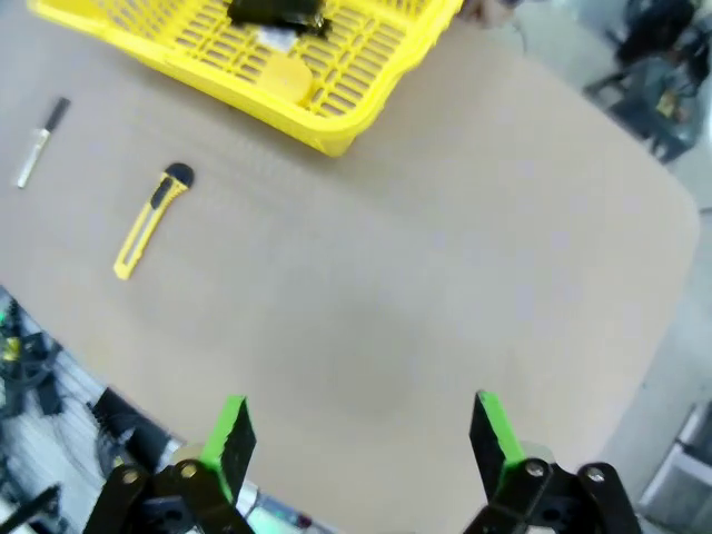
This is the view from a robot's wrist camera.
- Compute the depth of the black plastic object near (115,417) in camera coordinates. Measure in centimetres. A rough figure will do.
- 54 centimeters.
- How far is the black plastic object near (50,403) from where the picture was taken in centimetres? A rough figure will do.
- 54 centimeters.
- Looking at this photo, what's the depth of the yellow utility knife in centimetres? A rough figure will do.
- 39 centimeters.
